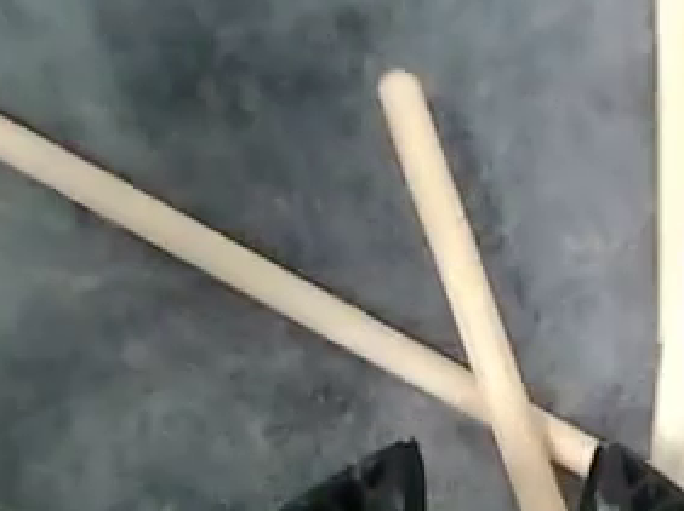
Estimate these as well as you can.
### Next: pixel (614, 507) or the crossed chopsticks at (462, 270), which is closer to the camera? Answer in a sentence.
From the camera's viewpoint, the closer of pixel (614, 507) and the crossed chopsticks at (462, 270) is pixel (614, 507).

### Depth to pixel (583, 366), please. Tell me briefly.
Pixel (583, 366) has a depth from the camera of 15 centimeters.

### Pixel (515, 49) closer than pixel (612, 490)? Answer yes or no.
no

